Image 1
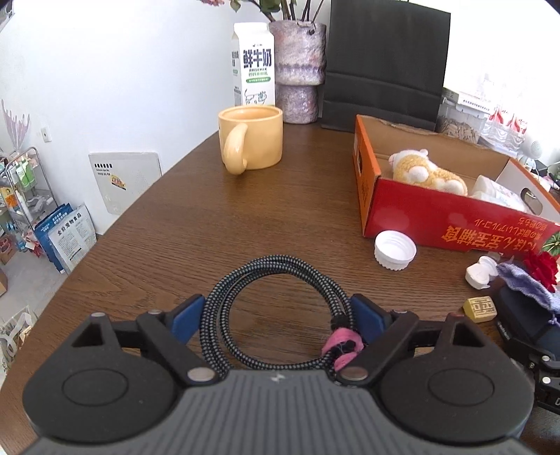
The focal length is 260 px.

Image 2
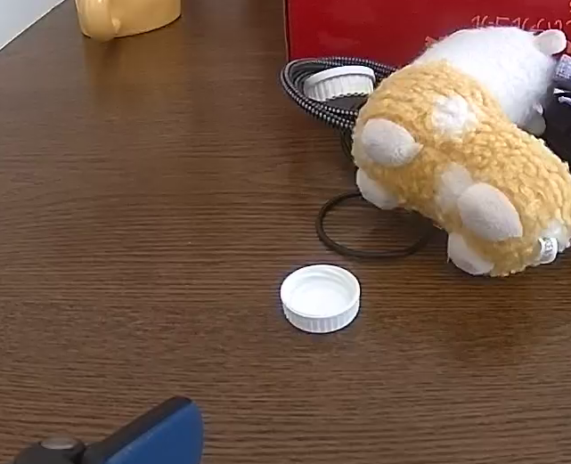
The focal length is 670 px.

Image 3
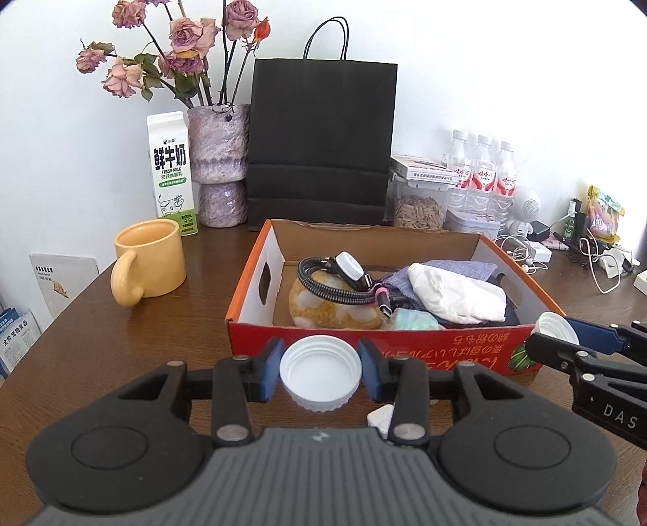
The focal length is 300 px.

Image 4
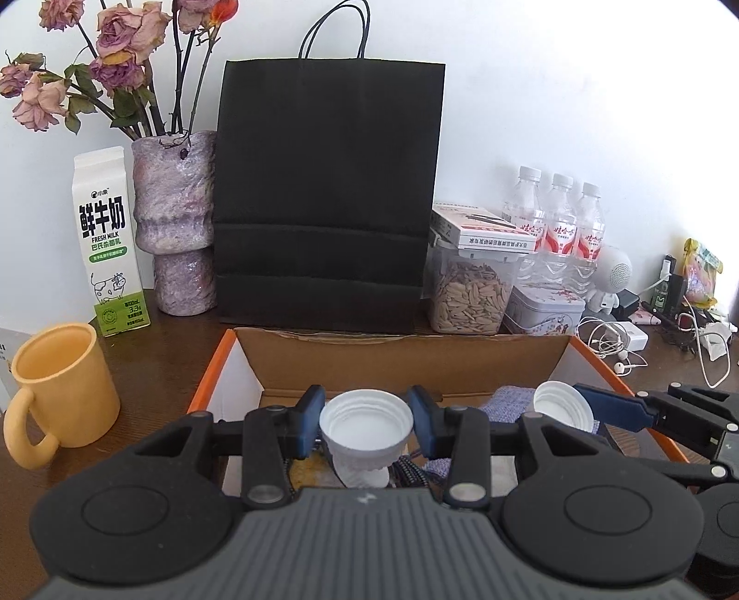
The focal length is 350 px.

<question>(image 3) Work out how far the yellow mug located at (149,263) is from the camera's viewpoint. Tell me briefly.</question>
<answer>That's 33.0 centimeters.</answer>
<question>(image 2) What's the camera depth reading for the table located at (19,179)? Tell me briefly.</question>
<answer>Close to 36.1 centimeters.</answer>
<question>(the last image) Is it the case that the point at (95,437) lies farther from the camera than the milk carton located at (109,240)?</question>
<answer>No</answer>
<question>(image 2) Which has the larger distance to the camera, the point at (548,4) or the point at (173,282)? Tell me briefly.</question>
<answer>The point at (548,4).</answer>
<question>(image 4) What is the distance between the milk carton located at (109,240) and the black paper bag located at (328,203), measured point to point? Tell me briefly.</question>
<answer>~26.8 centimeters</answer>
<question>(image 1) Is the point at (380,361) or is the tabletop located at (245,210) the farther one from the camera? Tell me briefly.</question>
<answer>That's the tabletop located at (245,210).</answer>
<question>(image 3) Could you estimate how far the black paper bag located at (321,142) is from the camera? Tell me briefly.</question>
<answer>Its depth is about 49.0 centimeters.</answer>
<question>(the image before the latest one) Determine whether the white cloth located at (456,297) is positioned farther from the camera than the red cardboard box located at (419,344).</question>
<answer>Yes</answer>
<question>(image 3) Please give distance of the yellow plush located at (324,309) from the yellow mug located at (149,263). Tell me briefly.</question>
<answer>About 22.3 centimeters.</answer>
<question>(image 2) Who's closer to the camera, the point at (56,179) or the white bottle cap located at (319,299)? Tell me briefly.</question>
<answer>the white bottle cap located at (319,299)</answer>
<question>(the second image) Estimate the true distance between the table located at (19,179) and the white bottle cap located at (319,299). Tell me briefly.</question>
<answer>I get 20.9 centimeters.</answer>
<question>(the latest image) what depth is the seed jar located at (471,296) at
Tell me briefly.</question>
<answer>The depth is 41.1 centimeters.</answer>
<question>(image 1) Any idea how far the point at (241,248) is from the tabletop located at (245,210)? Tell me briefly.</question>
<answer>approx 6.3 centimeters</answer>
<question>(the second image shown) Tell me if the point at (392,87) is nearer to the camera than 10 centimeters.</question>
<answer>No</answer>
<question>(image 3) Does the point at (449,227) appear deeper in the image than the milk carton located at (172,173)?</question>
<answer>Yes</answer>
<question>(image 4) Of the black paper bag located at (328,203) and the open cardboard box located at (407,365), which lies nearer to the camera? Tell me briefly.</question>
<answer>That's the open cardboard box.</answer>
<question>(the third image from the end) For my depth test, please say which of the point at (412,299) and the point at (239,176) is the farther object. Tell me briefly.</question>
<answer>The point at (239,176) is farther.</answer>
